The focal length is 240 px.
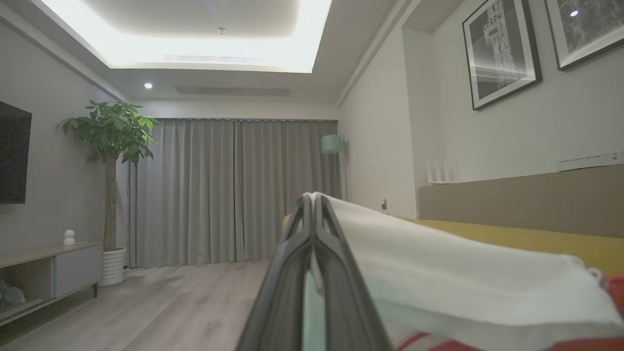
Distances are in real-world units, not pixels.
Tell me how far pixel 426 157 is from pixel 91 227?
329.3 cm

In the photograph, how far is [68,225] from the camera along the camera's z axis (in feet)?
6.991

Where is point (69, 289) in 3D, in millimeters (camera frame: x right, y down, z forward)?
(-1857, 800, 1720)

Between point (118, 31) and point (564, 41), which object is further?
point (118, 31)

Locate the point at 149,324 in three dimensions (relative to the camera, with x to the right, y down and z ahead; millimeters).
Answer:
(-1106, 951, 1571)

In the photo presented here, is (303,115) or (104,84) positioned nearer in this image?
(104,84)

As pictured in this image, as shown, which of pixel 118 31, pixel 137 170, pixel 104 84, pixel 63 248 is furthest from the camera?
pixel 137 170

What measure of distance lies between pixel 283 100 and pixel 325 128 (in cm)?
75.4

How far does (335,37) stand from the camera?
7.403ft

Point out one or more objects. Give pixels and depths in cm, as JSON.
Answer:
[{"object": "low cabinet", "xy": [53, 273], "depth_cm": 160.1}, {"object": "potted plant", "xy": [111, 141], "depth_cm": 238.7}, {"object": "wooden floor", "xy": [161, 302], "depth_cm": 194.4}]

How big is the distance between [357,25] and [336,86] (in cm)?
108.4

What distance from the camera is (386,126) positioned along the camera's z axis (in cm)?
214.7

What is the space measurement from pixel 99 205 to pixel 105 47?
1.664 m

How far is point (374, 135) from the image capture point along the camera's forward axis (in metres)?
2.409

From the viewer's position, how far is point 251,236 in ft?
10.997

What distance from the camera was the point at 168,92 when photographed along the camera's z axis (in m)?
3.127

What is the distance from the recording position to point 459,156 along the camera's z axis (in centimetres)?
165.0

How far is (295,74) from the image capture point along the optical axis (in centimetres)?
289.0
